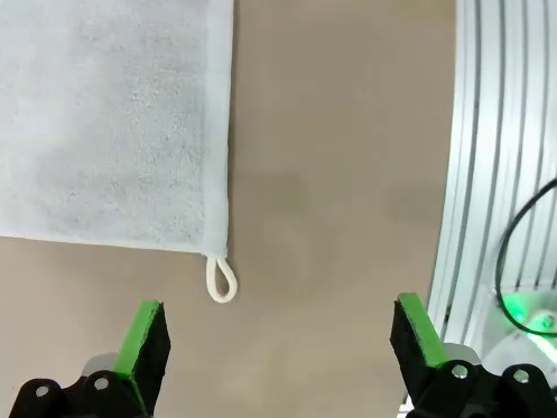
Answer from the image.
Looking at this photo, is point column 311, row 113 or point column 528, row 261 farther from where the picture was taken?
point column 528, row 261

Is the camera more than 10 centimetres away from point column 363, row 277? Return a boolean.
true

How far back from the lens is the towel located at column 70, row 76 (centimetres)?
25.7 centimetres

